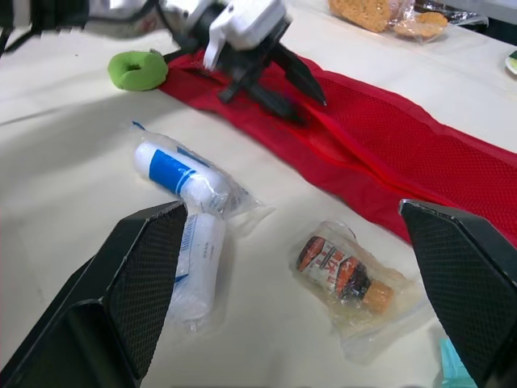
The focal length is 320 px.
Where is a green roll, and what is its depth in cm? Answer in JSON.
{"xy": [133, 70], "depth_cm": 35.4}
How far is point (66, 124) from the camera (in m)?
0.324
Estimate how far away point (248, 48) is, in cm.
26.8
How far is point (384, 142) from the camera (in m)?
0.314
